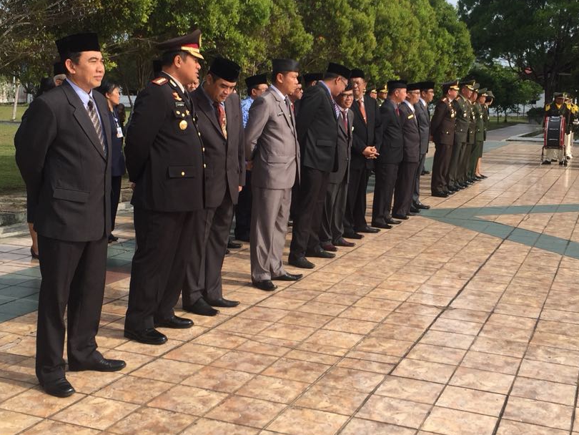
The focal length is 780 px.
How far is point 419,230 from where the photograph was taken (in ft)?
32.6

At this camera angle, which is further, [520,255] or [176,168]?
[520,255]

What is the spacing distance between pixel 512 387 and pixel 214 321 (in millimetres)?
2171

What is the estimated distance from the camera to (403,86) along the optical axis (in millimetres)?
10173

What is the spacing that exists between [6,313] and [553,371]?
12.5 feet

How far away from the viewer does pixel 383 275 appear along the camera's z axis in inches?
288

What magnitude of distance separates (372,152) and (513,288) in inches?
102

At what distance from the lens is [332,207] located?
27.3 feet

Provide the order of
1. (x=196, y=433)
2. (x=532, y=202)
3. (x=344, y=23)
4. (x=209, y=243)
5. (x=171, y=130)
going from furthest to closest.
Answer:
1. (x=344, y=23)
2. (x=532, y=202)
3. (x=209, y=243)
4. (x=171, y=130)
5. (x=196, y=433)

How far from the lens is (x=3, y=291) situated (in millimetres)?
6424

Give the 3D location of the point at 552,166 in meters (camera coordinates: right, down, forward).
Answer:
(6.69, -1.30, 19.93)

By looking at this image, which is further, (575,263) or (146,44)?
(146,44)

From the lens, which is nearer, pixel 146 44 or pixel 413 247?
pixel 413 247

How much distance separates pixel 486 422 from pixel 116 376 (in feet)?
6.79

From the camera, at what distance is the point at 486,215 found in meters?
11.2

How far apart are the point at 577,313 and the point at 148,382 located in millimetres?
3448

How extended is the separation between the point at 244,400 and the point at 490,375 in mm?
1498

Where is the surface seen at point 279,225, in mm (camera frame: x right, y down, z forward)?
(-84, 64, 6812)

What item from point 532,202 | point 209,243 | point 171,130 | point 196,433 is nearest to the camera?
point 196,433

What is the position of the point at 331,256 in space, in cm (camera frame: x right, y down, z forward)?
(43, 39, 801)

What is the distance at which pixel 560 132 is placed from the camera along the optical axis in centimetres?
1953

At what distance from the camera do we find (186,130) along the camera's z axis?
5091mm

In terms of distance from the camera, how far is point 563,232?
9.83 m
